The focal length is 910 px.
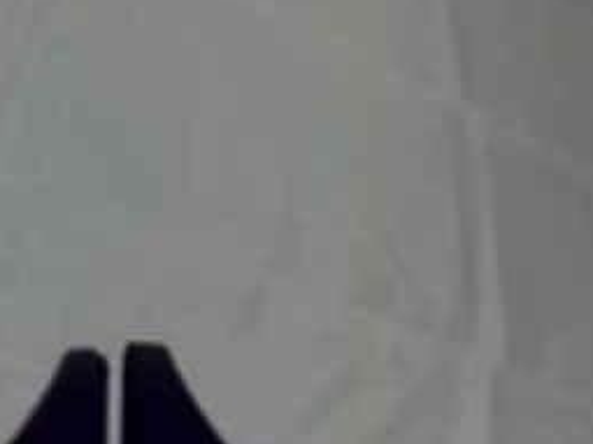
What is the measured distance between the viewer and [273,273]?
353mm

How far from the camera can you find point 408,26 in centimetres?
51.7

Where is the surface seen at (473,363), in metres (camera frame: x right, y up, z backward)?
(0.073, -0.058, -0.362)

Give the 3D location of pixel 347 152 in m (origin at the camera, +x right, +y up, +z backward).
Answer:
(0.024, 0.032, -0.420)

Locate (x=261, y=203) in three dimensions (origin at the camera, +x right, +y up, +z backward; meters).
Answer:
(-0.015, 0.008, -0.375)

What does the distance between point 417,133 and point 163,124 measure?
135mm

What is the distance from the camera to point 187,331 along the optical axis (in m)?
0.319

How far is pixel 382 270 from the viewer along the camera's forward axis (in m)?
0.378

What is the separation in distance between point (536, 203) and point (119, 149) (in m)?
0.217

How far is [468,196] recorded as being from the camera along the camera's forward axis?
0.435m

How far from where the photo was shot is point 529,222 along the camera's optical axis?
44.3 centimetres

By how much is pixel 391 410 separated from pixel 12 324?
0.141m

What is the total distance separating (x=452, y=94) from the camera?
0.491 m

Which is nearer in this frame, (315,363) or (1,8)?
(315,363)

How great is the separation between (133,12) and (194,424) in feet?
1.194

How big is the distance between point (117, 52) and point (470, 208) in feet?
0.597

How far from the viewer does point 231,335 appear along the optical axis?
326 mm

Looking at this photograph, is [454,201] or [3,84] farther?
[454,201]

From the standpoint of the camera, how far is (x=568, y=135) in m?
0.513

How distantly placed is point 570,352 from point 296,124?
6.44 inches
